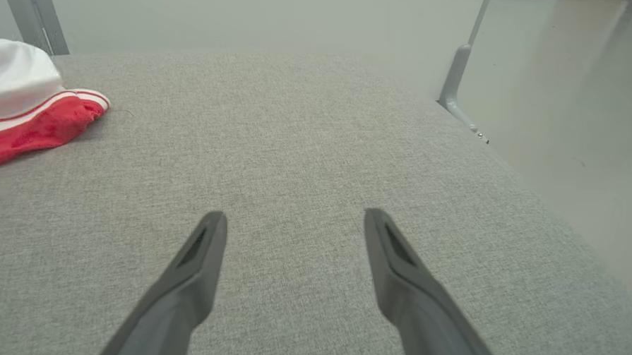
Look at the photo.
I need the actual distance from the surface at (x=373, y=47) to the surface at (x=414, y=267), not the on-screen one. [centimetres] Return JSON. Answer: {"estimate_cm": 88.7}
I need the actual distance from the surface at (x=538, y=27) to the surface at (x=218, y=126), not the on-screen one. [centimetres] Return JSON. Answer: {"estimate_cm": 276.2}
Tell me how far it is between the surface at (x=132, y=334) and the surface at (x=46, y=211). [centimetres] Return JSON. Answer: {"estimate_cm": 18.6}
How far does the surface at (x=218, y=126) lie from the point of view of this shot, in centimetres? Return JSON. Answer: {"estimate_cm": 28.7}
